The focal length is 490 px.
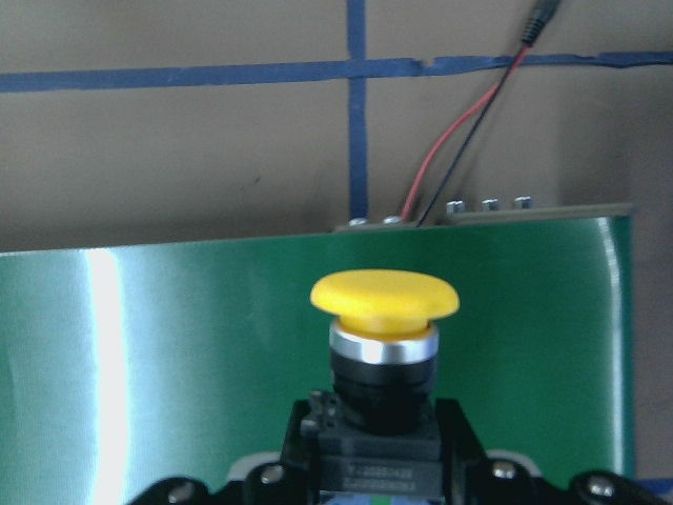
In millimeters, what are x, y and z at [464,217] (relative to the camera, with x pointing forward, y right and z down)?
(207, 53, -15)

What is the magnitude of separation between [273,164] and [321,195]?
0.101 ft

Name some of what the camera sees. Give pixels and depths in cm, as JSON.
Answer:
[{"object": "yellow button", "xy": [383, 305], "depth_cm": 13.8}]

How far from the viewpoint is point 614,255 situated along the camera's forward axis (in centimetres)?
20.4

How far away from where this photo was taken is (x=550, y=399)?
8.18 inches

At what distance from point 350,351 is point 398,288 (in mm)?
25

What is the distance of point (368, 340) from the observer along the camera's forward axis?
135 millimetres

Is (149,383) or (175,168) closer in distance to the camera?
(149,383)

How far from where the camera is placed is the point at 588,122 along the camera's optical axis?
10.61 inches

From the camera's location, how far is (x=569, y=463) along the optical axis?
0.209m

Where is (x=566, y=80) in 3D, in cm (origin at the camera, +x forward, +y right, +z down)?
(26.8, 12.5, -9.5)

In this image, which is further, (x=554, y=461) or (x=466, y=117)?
(x=466, y=117)

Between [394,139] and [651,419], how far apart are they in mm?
217

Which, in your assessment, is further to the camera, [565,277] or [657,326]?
[657,326]

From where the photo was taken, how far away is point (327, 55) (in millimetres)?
266

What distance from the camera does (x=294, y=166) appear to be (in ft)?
0.883

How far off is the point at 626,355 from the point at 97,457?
22.8 cm

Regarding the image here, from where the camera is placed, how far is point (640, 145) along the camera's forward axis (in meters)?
0.270
